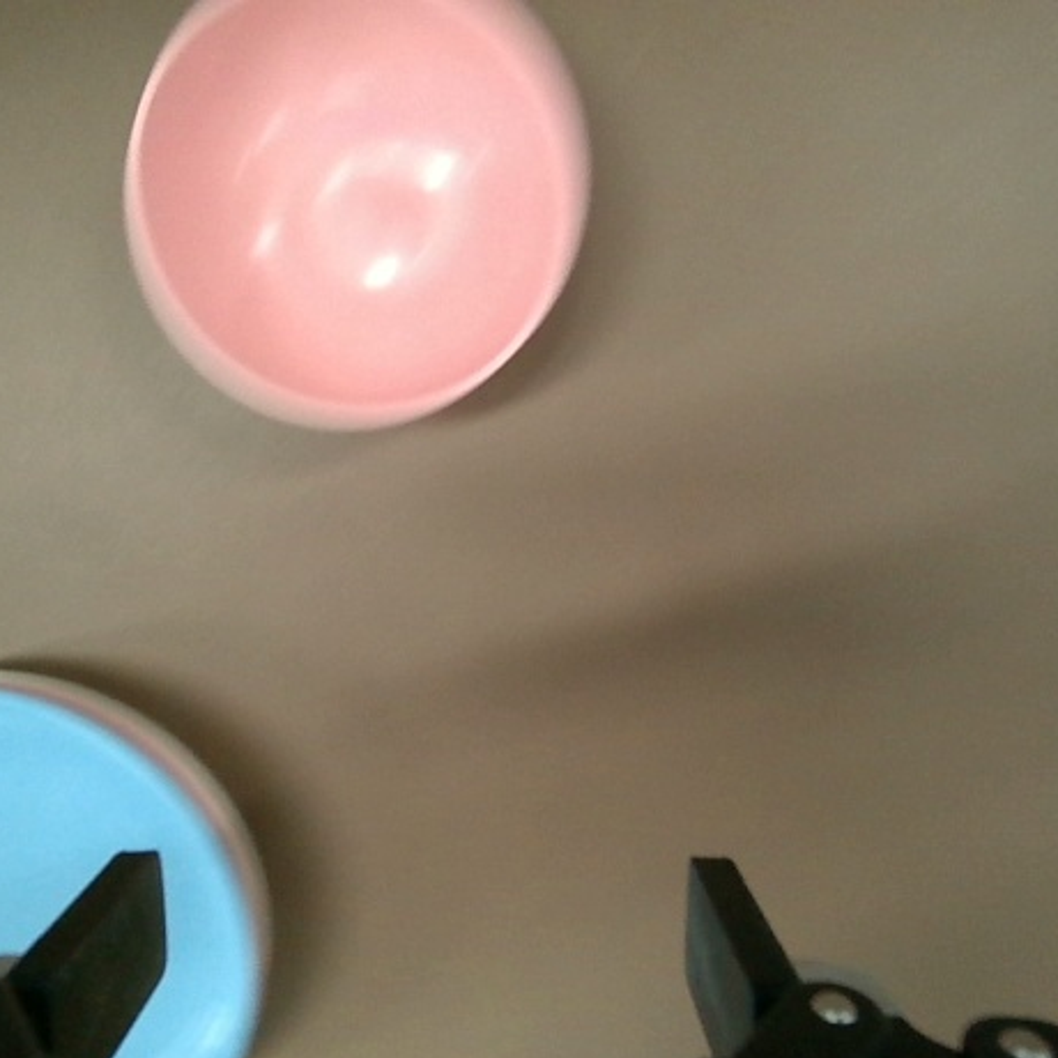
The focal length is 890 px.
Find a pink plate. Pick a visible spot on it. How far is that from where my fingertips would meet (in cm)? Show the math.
Where the fingertips would meet: at (434, 879), depth ≈ 16.4 cm
Pink plate: at (357, 173), depth ≈ 30.8 cm
Forward = object depth - fingertip depth = 30.8 - 16.4 = 14.4 cm
Right of the fingertips ≈ -3.6 cm
Down from the fingertips ≈ -19.2 cm
Straight-line distance = sqrt(forward^2 + right^2 + down^2) = sqrt(14.4^2 + (-3.6)^2 + (-19.2)^2) = 24.3 cm
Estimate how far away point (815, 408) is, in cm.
32.7
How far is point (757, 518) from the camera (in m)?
0.334
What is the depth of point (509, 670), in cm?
34.6
